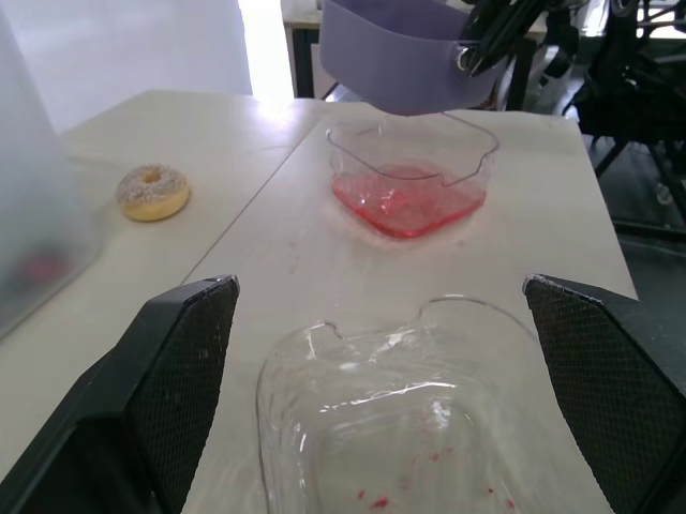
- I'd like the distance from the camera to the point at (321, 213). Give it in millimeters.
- I'd say 459 mm.
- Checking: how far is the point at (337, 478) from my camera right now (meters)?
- 0.242 m.
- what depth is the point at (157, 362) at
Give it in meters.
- 0.062 m from the camera.
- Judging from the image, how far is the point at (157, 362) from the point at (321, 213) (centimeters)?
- The distance is about 40.2 cm.
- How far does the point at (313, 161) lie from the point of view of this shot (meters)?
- Looks like 0.552 m.
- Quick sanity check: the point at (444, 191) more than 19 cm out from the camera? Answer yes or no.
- yes
